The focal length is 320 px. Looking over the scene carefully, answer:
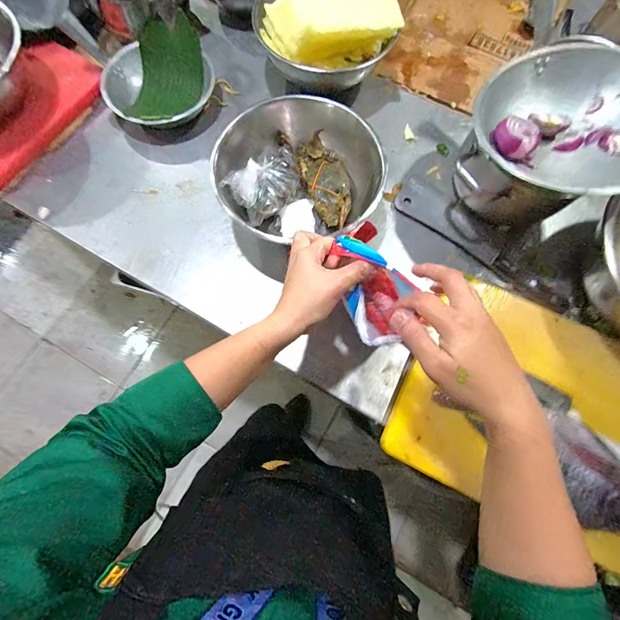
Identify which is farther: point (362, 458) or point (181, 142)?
point (362, 458)

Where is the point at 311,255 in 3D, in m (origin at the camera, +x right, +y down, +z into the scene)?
(0.001, -0.057, 0.329)

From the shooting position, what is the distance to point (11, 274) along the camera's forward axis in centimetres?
141.5

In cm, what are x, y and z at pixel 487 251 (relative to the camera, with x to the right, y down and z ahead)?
(30.0, -9.9, 53.7)

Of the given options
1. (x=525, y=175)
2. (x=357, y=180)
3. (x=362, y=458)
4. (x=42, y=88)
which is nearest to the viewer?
(x=525, y=175)

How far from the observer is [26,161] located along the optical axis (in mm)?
565

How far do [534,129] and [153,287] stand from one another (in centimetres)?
62.9

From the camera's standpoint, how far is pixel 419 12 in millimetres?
704

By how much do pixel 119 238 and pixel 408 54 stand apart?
694mm

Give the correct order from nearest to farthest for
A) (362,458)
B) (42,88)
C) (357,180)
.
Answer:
(357,180) → (42,88) → (362,458)

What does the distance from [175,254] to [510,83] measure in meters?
0.592

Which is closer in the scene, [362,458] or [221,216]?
[221,216]

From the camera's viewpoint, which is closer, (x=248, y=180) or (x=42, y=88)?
(x=248, y=180)

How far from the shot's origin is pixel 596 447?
1.323 ft

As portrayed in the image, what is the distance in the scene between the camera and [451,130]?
618 mm

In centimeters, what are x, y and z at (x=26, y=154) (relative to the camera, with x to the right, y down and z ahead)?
(-50.5, -27.8, 56.5)

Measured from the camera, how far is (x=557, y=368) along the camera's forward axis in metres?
0.492

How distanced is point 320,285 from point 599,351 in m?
0.447

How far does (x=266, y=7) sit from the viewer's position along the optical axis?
1.863 feet

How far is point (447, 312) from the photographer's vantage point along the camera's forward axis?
267mm

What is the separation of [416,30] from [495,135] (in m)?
0.419

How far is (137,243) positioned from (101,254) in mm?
56

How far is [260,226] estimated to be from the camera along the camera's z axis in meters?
0.534
